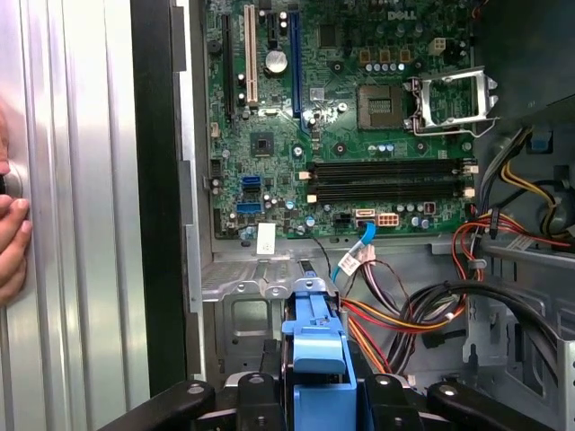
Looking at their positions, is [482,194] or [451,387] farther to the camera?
[482,194]

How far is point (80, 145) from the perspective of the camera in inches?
13.44

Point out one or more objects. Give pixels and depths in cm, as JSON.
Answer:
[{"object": "blue rail", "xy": [316, 345], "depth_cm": 12.5}]

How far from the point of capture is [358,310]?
0.28 m

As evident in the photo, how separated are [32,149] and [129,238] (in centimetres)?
12.7

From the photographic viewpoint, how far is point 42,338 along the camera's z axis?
13.56 inches

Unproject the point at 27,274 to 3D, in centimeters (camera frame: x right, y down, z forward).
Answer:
(-25.3, 5.2, 34.1)

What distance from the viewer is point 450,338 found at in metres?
0.34

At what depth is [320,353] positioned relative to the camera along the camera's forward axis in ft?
0.40

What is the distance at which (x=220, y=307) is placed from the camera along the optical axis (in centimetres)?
34.4

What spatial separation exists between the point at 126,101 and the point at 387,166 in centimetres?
25.6

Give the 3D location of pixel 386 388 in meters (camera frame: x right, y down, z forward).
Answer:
(0.031, 0.052, 0.110)

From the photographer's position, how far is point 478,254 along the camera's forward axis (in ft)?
1.03

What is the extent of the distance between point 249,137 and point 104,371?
26.8 cm

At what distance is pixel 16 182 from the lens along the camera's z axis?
0.34m

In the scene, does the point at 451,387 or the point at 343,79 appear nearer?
the point at 451,387

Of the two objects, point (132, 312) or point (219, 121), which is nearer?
point (219, 121)

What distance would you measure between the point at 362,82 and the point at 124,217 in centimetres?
26.0
